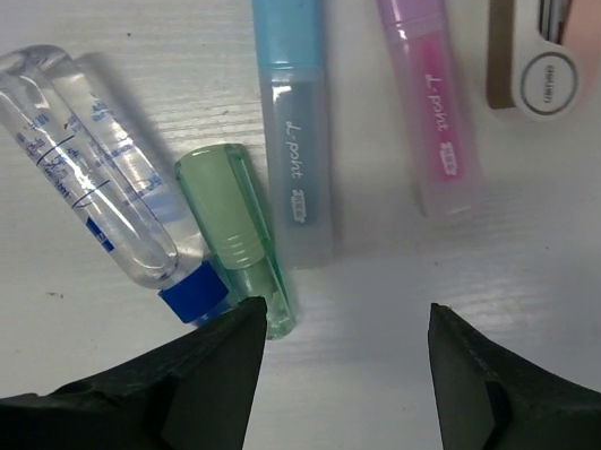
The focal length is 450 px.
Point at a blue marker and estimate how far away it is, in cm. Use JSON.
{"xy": [288, 11], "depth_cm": 15.1}
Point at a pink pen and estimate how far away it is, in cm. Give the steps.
Location: (413, 17)
Endpoints: (403, 103), (457, 91)
Apparent size = √((457 − 403)² + (103 − 91)²) = 55 px
Physical size ≈ 2.0 cm
Depth = focal length × physical size / apparent size = 450 × 2.0 / 55 = 16.4 cm
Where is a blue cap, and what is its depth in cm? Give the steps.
Location: (192, 297)
Endpoints: (173, 310), (219, 279)
Apparent size = √((219 − 173)² + (310 − 279)²) = 55 px
Physical size ≈ 2.1 cm
Depth = focal length × physical size / apparent size = 450 × 2.1 / 55 = 17.2 cm
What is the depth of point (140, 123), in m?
0.174
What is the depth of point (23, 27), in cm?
16.1
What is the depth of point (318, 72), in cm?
16.2
